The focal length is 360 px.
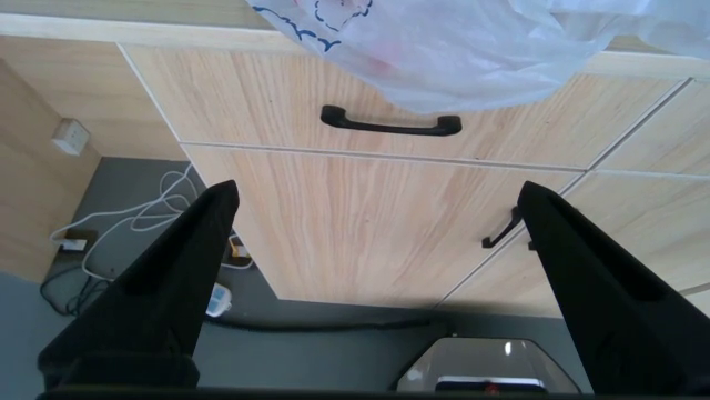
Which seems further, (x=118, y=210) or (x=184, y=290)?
(x=118, y=210)

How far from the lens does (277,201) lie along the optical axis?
20.19 inches

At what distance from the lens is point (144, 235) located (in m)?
1.109

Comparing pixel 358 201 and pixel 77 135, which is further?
pixel 77 135

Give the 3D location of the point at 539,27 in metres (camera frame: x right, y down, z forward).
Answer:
(0.099, -0.095, 0.195)

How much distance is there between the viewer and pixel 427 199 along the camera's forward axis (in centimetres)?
48.1

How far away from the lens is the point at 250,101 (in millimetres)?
342

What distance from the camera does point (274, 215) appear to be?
1.805 feet

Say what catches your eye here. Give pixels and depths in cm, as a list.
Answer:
- drawer fronts (366, 222): 55.4 cm

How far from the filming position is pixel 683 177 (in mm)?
411

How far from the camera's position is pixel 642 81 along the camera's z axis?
295mm

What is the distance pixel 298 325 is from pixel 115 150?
807 millimetres

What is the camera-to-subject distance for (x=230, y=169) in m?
0.446

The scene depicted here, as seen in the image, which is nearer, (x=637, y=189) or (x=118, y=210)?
(x=637, y=189)

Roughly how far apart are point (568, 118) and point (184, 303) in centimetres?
35.7

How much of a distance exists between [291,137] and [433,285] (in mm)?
552

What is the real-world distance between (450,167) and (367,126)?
12.3 cm

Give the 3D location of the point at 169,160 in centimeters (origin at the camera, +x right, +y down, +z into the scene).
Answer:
(-59.6, -15.1, 121.2)
